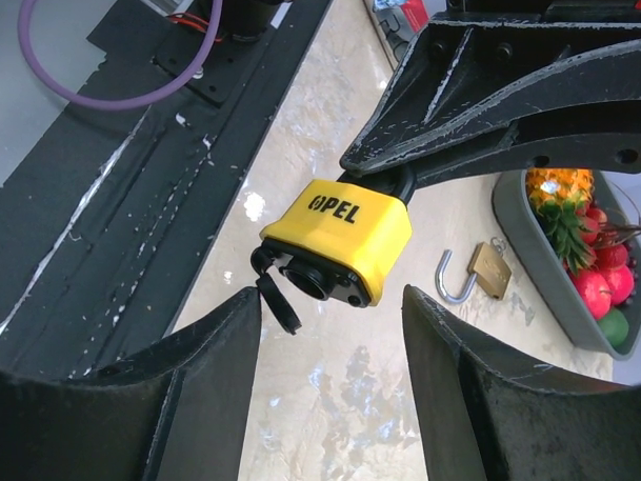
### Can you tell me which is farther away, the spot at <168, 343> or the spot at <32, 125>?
the spot at <32, 125>

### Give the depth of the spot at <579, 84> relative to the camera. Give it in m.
0.144 m

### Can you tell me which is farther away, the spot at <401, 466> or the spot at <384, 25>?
the spot at <384, 25>

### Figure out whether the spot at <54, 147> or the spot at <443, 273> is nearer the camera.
the spot at <54, 147>

